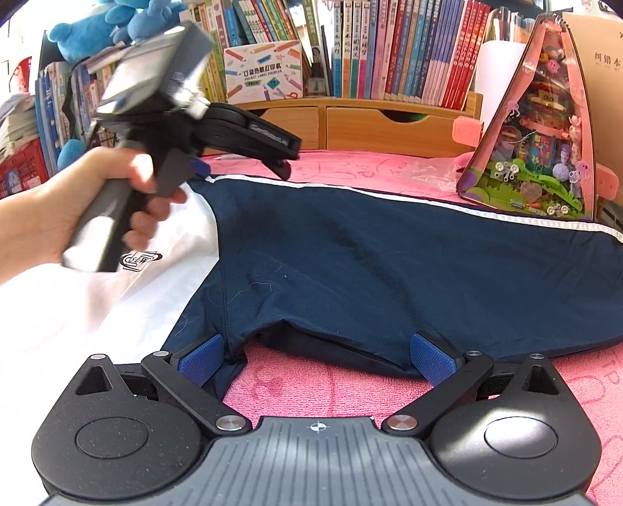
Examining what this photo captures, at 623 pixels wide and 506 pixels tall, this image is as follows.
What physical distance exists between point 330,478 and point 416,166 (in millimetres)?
400

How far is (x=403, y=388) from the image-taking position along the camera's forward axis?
0.444 feet

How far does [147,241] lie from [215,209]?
3.85 inches

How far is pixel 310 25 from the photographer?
0.359 metres

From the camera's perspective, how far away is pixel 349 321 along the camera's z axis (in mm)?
165

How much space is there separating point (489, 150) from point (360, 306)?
24.1 centimetres

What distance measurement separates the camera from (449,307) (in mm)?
172

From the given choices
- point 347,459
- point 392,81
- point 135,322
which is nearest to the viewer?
point 347,459

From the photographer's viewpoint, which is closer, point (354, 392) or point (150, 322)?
point (354, 392)

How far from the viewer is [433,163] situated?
0.380 metres

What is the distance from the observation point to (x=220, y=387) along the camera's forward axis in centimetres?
13.3

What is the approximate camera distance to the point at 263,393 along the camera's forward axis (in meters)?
0.135

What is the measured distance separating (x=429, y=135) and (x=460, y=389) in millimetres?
420

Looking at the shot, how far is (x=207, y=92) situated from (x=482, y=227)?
489 mm

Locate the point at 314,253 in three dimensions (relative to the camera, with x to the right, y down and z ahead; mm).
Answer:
(-2, -11, 216)

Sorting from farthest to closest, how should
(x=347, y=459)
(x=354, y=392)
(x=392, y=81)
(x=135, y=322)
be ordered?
(x=392, y=81), (x=135, y=322), (x=354, y=392), (x=347, y=459)

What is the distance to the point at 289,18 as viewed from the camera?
1.156 feet

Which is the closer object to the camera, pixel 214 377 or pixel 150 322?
pixel 214 377

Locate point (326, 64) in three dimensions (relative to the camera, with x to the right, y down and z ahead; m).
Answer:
(0.014, -0.328, 0.387)

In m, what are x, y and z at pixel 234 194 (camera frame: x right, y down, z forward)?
(-0.085, -0.075, 0.282)

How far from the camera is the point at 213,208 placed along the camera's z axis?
263mm

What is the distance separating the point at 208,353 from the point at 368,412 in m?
0.078

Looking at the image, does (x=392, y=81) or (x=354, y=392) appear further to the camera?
(x=392, y=81)
